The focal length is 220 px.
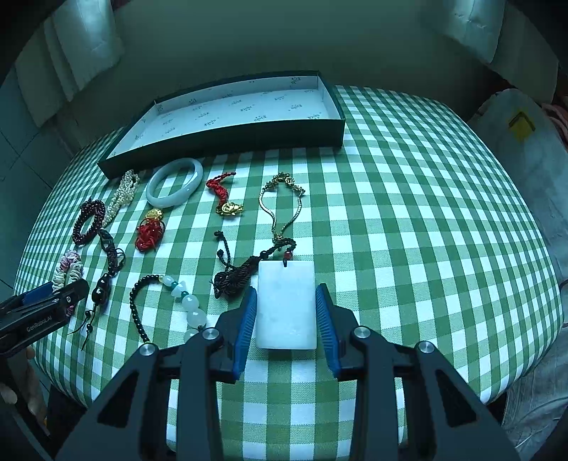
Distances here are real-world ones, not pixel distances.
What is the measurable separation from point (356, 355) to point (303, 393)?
6.3 cm

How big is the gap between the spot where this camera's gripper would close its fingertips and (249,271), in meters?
0.035

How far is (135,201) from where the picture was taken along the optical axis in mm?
204

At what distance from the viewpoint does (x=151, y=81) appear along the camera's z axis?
38.0 cm

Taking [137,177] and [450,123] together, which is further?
[450,123]

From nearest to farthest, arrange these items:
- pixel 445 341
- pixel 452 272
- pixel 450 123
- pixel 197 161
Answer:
1. pixel 445 341
2. pixel 452 272
3. pixel 197 161
4. pixel 450 123

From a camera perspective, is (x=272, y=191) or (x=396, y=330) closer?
(x=396, y=330)

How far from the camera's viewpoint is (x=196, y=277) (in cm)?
15.1

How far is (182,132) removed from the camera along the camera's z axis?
0.273 meters

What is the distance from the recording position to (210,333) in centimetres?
7.6

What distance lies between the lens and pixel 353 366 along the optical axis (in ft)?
0.210

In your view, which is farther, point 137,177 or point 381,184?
point 137,177

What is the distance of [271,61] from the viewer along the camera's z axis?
14.79 inches

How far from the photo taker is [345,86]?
33.6 centimetres

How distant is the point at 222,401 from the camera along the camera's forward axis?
104mm

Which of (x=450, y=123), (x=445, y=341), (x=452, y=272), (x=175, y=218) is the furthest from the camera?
(x=450, y=123)

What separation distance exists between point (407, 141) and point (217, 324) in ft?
0.940

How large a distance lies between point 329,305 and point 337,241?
7.0 cm

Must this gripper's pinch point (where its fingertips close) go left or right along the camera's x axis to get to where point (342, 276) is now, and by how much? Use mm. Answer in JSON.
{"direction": "right", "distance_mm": 37}

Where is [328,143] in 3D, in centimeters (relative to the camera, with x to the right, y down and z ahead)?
(4.5, -10.4, 21.7)

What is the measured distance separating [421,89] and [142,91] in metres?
0.733

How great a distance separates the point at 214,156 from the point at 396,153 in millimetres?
209

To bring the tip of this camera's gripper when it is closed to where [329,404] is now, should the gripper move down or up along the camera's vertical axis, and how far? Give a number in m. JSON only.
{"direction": "down", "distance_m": 0.062}

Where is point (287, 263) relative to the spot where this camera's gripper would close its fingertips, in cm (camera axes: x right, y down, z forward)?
(-0.1, -2.2, 0.4)

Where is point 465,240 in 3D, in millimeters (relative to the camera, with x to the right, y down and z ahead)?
(165, 1, 151)

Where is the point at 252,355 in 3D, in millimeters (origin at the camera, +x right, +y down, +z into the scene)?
(-21, 72, 121)

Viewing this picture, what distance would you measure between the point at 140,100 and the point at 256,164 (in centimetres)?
51.9
